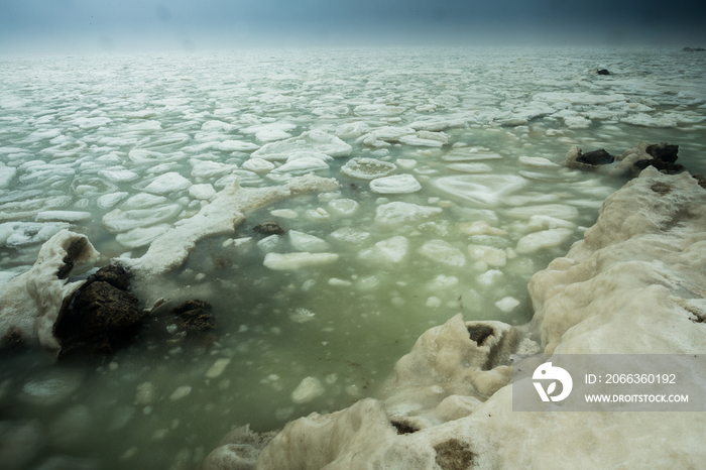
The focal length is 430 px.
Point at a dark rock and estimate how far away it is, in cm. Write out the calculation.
Location: (99, 313)
Edge pixels: (62, 347), (128, 285)
Apparent span = sqrt((128 - 62)^2 + (347 - 285)^2) = 91 px
True span ≈ 64.8 cm
Depth = focal length * true span / apparent span = 430 * 64.8 / 91 = 306.2 cm
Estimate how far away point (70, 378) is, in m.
2.83
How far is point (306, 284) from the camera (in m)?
3.62
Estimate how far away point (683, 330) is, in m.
2.06
